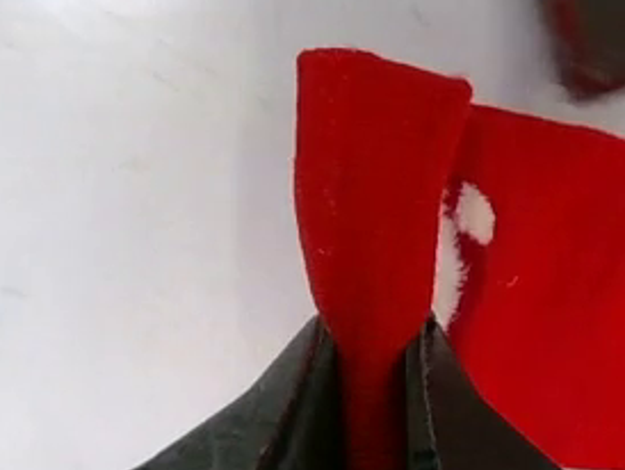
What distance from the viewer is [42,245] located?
201 mm

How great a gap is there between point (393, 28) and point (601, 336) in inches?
3.28

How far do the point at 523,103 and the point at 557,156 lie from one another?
0.014 meters

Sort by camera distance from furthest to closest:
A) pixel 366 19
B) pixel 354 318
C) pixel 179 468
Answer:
1. pixel 366 19
2. pixel 354 318
3. pixel 179 468

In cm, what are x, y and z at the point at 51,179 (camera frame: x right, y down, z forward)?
(-5.5, -1.2, 19.8)

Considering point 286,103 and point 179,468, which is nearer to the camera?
point 179,468

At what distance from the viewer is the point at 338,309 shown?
0.133m

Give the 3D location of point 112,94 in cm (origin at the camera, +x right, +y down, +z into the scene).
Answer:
(-4.2, -3.0, 19.5)

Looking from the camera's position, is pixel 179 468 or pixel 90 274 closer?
pixel 179 468

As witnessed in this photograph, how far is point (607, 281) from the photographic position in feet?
0.647

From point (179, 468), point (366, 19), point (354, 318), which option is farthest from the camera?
point (366, 19)

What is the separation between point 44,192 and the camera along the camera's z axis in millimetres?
199

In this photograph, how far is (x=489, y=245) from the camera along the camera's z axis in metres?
0.196

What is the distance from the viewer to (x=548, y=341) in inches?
7.79

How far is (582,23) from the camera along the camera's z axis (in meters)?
0.122

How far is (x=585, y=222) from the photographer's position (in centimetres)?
19.6

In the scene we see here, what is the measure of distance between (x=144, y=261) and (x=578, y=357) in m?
0.099

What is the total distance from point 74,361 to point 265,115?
0.070 metres

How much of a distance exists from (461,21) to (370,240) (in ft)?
0.268

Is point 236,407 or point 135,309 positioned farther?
point 135,309

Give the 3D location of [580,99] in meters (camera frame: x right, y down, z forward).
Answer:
(0.060, -0.031, 0.197)

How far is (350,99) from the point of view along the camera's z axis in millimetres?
128

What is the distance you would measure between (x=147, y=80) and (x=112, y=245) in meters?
0.037
